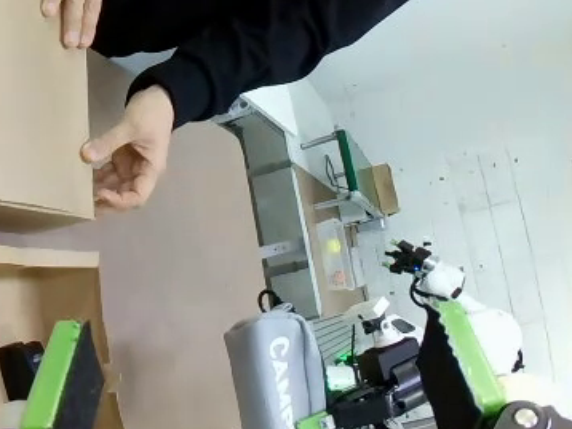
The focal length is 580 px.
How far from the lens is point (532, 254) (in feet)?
10.510

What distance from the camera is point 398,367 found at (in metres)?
0.676

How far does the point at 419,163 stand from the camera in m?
3.432

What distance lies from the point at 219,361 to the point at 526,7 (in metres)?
2.842

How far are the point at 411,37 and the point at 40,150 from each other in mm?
2968

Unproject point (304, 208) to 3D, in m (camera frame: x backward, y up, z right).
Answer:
(-2.077, 0.022, 0.067)

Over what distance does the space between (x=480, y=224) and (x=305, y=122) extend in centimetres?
154.8

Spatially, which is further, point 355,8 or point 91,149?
point 355,8

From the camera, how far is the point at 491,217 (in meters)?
3.290

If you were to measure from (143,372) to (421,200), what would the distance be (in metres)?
2.871

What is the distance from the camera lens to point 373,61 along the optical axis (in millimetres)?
3324

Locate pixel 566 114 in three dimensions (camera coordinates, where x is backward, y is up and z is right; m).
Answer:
(-3.250, 0.589, 1.735)

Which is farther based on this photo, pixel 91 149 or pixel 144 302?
pixel 144 302

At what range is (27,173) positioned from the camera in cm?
45.4

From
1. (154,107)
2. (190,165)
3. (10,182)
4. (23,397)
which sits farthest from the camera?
(190,165)

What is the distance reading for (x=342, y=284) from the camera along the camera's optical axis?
2.309m

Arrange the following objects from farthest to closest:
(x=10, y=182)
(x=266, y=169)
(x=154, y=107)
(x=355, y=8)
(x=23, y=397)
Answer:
(x=266, y=169) > (x=355, y=8) > (x=154, y=107) > (x=23, y=397) > (x=10, y=182)

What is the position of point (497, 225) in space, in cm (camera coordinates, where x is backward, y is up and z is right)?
(-327.2, -7.7, 124.9)

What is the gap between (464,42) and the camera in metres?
3.212

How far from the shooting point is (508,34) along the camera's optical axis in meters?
3.178

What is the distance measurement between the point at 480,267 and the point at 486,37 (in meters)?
1.344

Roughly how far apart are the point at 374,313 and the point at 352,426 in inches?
5.54

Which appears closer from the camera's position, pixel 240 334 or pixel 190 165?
pixel 240 334
